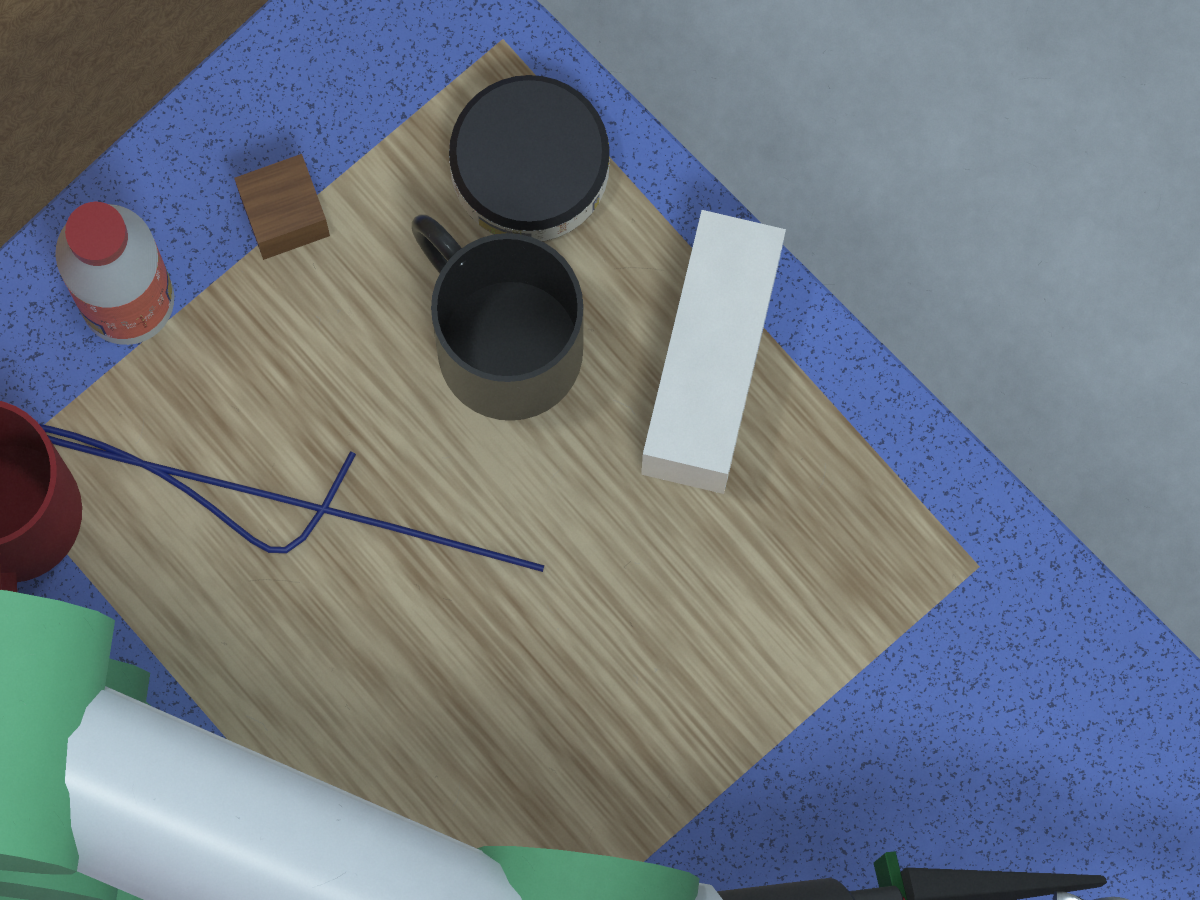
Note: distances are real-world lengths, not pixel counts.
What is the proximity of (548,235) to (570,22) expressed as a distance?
723 mm

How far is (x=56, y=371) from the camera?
90.29 inches

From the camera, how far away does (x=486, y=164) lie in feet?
7.476

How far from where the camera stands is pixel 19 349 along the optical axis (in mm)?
2295

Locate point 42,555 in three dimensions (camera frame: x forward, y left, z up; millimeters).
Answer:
(2231, 288, -55)

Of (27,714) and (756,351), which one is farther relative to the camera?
(756,351)

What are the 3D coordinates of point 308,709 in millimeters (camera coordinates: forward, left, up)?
(2260, 153, -136)

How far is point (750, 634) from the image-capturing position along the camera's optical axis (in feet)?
7.442

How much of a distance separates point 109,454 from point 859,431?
39.7cm

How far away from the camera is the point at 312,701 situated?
2261mm

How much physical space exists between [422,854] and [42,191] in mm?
1025

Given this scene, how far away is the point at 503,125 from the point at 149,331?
217mm

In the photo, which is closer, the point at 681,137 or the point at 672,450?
the point at 672,450

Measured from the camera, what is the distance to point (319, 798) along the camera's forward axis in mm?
1940

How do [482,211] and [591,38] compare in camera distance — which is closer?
[482,211]

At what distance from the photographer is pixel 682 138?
2.977 metres

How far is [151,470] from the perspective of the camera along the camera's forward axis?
7.479 feet
